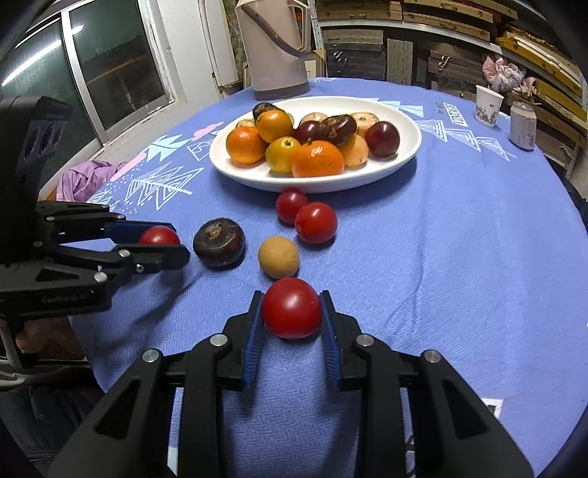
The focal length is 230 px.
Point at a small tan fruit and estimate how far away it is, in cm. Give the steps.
Pixel: (278, 257)
Endpoints: (259, 261), (298, 252)
Apparent span = √((298 − 259)² + (261 − 252)²) = 40 px
True span ≈ 2.6 cm
Depth = focal length × true span / apparent span = 230 × 2.6 / 40 = 14.9 cm
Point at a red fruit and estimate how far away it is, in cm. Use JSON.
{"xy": [290, 306], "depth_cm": 10.2}
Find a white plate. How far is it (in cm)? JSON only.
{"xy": [384, 166], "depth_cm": 16.3}
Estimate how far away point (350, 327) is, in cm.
8.7
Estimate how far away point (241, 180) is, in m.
0.190
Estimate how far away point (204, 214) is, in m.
0.217
